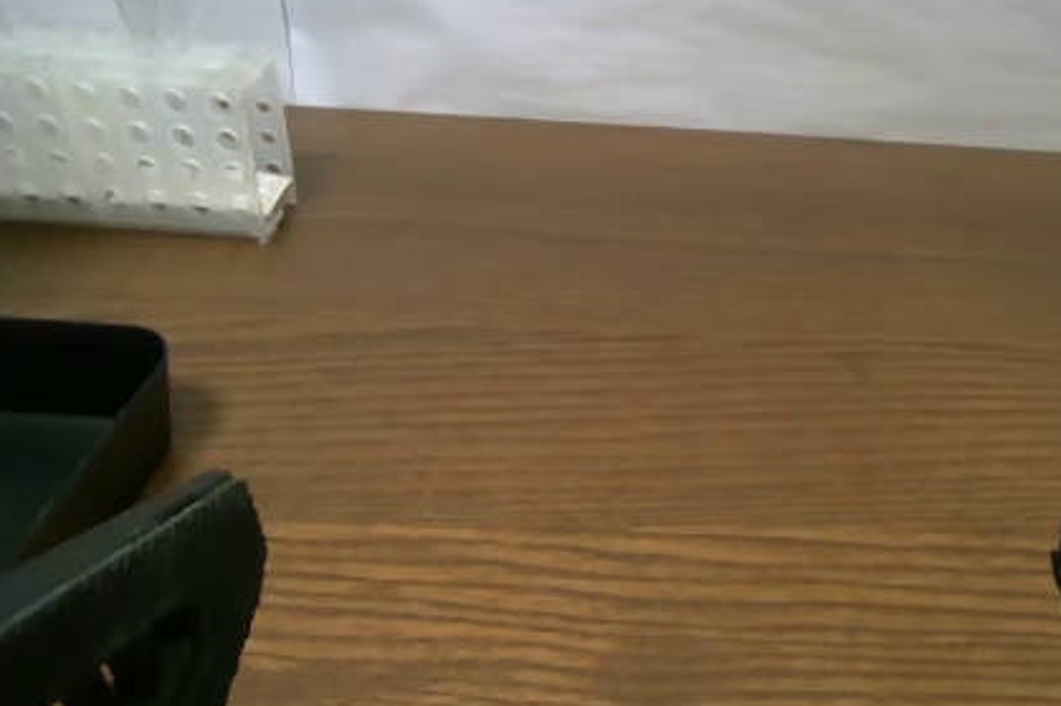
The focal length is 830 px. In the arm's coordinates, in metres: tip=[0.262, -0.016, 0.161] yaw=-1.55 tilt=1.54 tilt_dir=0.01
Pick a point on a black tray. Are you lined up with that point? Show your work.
Black tray: at (11, 411)
Going straight down, the gripper lands: below the image
Error right in the image ≈ -0.253 m
Error up in the image ≈ 0.186 m
Image right, in the arm's axes = (cos(yaw), sin(yaw)) = (cos(-1.55), sin(-1.55)) = (0.021, -1.000)
Image up, in the arm's axes = (-sin(yaw), cos(yaw)) = (1.000, 0.021)
Move = error right × image right + error up × image up = -0.253 × (0.021, -1.000) + 0.186 × (1.000, 0.021) = (0.181, 0.257) m
New position = tip + move = (0.262, -0.016) + (0.181, 0.257) = (0.443, 0.241) m
Distance to move = √(0.181² + 0.257²) = 0.314 m
Lined up (within 0.02 m)? 0.314 ≥ 0.02, so no
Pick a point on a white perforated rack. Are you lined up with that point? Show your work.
White perforated rack: at (62, 130)
Going straight down, the gripper lands: below the image
Error right in the image ≈ -0.298 m
Error up in the image ≈ 0.320 m
Image right, in the arm's axes = (cos(yaw), sin(yaw)) = (cos(-1.55), sin(-1.55)) = (0.021, -1.000)
Image up, in the arm's axes = (-sin(yaw), cos(yaw)) = (1.000, 0.021)
Move = error right × image right + error up × image up = -0.298 × (0.021, -1.000) + 0.320 × (1.000, 0.021) = (0.314, 0.305) m
New position = tip + move = (0.262, -0.016) + (0.314, 0.305) = (0.576, 0.289) m
Distance to move = √(0.314² + 0.305²) = 0.438 m
Lined up (within 0.02 m)? 0.438 ≥ 0.02, so no
